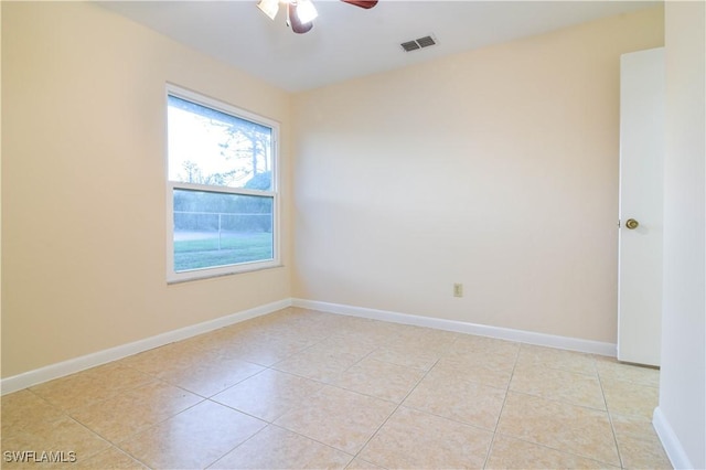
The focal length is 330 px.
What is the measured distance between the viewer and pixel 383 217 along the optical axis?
336 cm

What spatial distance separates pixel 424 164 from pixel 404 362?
178cm

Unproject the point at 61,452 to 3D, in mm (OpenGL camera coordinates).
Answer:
(-1254, -936, -1409)

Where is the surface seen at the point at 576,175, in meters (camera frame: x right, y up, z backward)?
(1.72, 0.45, -2.53)

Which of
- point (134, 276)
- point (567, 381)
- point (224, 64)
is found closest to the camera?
point (567, 381)

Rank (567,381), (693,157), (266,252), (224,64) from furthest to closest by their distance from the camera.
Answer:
(266,252) > (224,64) > (567,381) > (693,157)

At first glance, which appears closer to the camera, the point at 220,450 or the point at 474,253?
the point at 220,450

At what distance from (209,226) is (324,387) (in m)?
1.91

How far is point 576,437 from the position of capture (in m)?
1.52

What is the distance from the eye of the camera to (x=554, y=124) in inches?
102

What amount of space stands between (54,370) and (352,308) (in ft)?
7.84

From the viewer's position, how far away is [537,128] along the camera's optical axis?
8.68ft

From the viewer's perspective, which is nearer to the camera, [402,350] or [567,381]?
[567,381]

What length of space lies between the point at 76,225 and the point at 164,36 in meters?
1.64

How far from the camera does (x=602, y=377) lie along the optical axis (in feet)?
6.90

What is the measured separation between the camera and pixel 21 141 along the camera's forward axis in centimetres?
195

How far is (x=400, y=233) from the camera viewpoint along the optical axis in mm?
3260

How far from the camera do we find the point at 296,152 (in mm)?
3889

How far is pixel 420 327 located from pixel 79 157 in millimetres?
3001

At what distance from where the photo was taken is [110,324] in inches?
93.5

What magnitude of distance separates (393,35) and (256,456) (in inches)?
116

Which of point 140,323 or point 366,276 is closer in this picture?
point 140,323

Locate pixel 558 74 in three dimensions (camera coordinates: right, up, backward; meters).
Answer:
(1.61, 1.26, -2.57)
